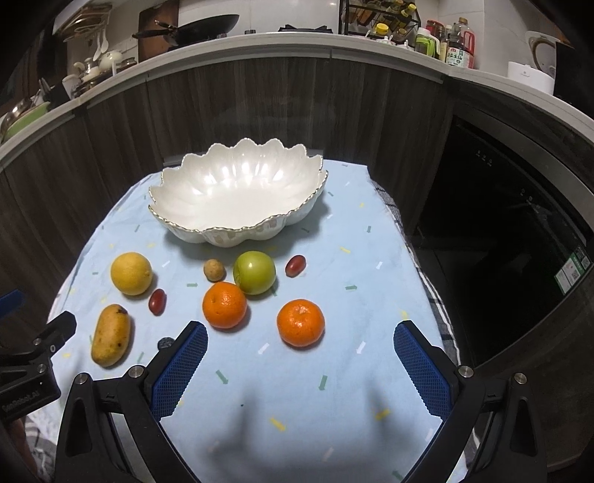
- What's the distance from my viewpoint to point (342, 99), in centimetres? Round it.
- 55 centimetres.
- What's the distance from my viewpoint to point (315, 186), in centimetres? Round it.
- 33 centimetres.
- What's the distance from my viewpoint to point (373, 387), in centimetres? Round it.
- 18 centimetres.
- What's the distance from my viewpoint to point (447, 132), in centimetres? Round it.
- 54 centimetres.
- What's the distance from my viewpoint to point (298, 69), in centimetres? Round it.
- 48 centimetres.
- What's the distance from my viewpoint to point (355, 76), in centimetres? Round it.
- 49 centimetres.
